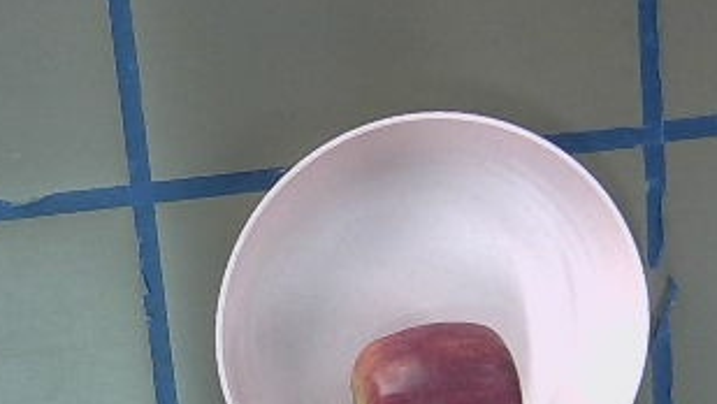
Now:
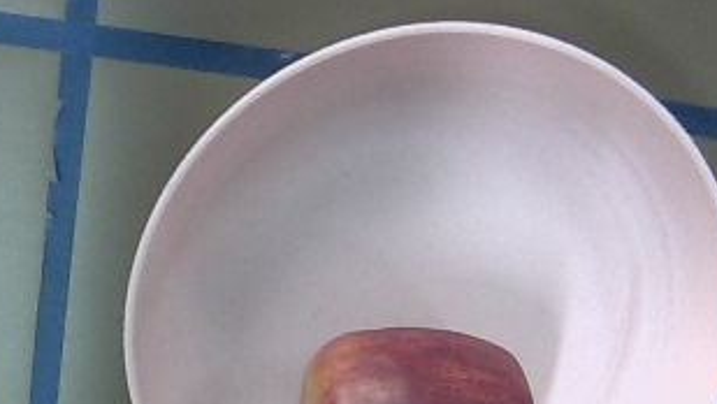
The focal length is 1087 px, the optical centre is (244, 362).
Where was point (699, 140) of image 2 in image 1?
[578, 156]
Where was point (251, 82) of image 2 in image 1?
[264, 192]
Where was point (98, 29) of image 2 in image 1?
[154, 184]
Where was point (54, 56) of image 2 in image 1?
[129, 210]
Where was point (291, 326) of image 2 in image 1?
[334, 353]
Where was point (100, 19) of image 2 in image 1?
[154, 178]
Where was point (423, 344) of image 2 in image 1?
[425, 333]
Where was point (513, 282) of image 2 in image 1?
[481, 283]
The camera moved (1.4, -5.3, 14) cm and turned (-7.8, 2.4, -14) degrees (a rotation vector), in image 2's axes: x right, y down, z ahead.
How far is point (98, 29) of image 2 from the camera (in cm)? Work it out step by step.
Same point in image 1: (154, 184)
Lens distortion: small
Without the rotation = (154, 184) rotated by (7.8, -2.4, 14) degrees = (171, 5)
Shift in x = 171 - 98 = 73 px
Pixels from centre = 171 - 244 = -73 px
Depth = (focal length * move right - pixels from centre * move ahead) / shift = (1087 * 1.4 - (-73) * 14) / 73 = (1521.8 - (-1022)) / 73 = 2543.8 / 73 = 34.8 cm
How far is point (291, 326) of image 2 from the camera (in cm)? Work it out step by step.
Same point in image 1: (334, 353)
Lens distortion: small
Without the rotation = (334, 353) rotated by (7.8, -2.4, 14) degrees = (307, 222)
Shift in y = 222 - 326 = -104 px
Pixels from centre = 222 - 362 = -140 px
Depth = (focal length * move down - pixels from centre * move ahead) / shift = (1087 * (-5.3) - (-140) * 14) / (-104) = (-5761.1 - (-1960)) / (-104) = -3801.1 / (-104) = 36.5 cm
